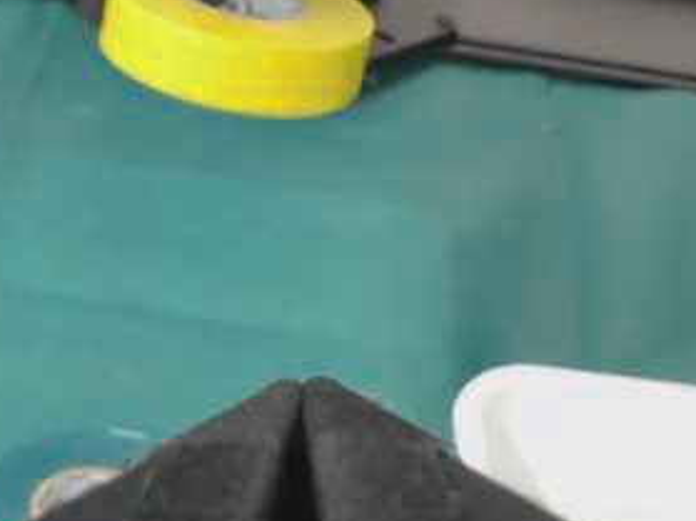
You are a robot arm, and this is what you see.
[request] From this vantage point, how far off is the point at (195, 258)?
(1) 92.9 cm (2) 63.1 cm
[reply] (2)
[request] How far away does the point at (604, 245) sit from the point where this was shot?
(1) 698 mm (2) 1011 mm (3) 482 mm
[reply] (1)
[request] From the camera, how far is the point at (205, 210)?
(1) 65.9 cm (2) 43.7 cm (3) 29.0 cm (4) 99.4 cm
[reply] (1)
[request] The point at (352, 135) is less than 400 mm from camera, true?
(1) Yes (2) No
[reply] (2)
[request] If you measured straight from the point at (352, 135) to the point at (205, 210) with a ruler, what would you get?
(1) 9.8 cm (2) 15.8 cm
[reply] (1)
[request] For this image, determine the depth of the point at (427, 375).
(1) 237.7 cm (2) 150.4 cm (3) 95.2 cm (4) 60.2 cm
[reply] (4)
